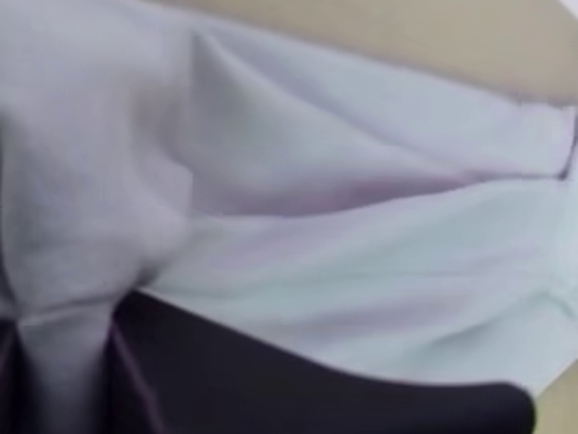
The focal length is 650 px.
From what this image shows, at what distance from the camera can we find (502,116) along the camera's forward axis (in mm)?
398

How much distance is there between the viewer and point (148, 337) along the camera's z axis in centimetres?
7.5

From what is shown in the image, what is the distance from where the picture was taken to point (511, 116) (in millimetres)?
411

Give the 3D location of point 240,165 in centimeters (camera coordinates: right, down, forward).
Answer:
(-1.7, -1.7, 21.9)

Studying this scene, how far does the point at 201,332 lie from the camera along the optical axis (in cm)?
7.8

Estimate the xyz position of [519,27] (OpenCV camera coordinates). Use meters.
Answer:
(0.211, -0.151, 0.526)

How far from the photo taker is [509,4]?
1.708 ft

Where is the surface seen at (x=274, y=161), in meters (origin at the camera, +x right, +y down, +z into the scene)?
(-0.005, -0.019, 0.229)

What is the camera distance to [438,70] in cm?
37.5

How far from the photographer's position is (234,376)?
6.3cm

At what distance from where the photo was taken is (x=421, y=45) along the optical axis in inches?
14.46

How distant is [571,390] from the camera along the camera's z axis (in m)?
0.504
